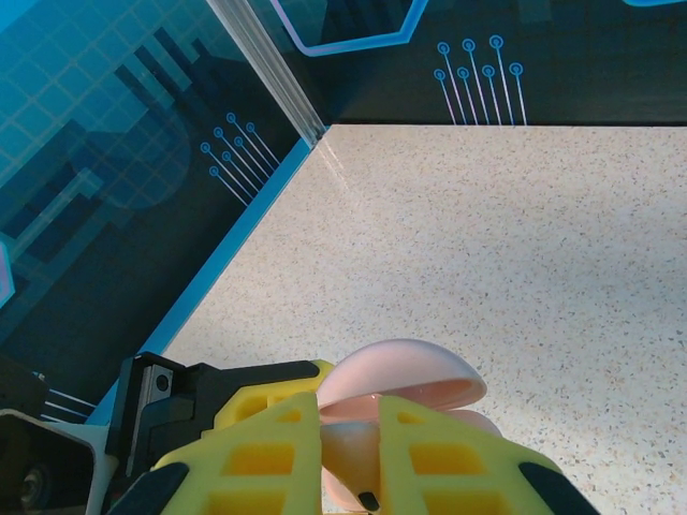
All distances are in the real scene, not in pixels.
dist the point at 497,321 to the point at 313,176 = 43.5 centimeters
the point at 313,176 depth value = 75.1 centimeters
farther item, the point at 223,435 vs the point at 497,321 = The point at 497,321
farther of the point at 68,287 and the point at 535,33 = The point at 68,287
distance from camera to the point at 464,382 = 10.5 centimeters
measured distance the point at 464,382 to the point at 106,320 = 70.1 centimeters
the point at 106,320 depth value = 66.9 centimeters
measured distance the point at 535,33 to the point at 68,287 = 71.1 centimeters
